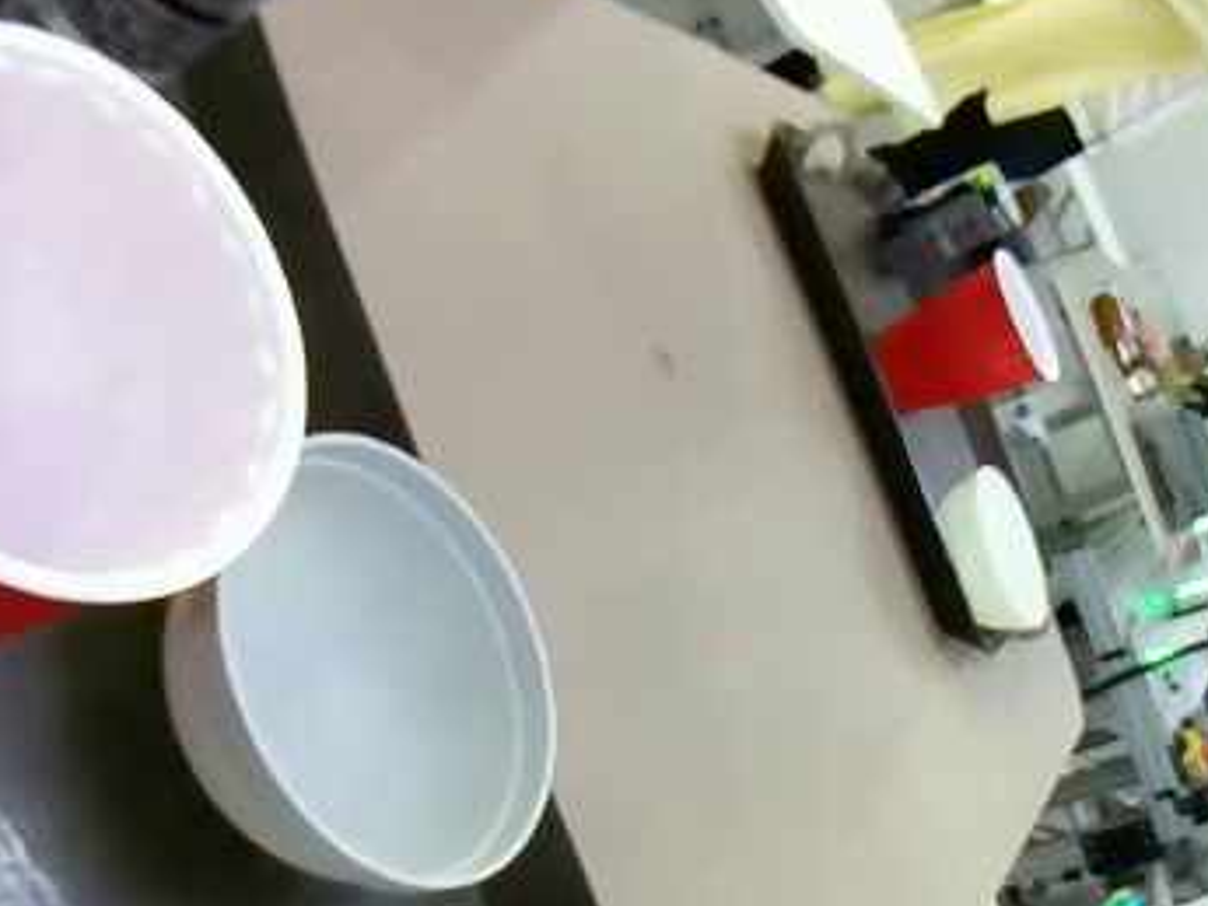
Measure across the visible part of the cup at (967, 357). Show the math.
Real size ≈ 8.3 cm
Edges: (943, 291), (983, 399)
Size in pixels = sqrt((983 - 943)^2 + (399 - 291)^2) = 115 px
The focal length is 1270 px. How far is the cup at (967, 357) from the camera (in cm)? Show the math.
Depth = focal length * real size / size in pixels = 1270 * 8.3 / 115 = 91.7 cm
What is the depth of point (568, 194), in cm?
57.0
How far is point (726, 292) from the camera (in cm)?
69.9
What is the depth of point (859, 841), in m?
0.617
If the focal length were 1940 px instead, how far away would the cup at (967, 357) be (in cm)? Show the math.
Depth = focal length * real size / size in pixels = 1940 * 8.3 / 115 = 140.0 cm
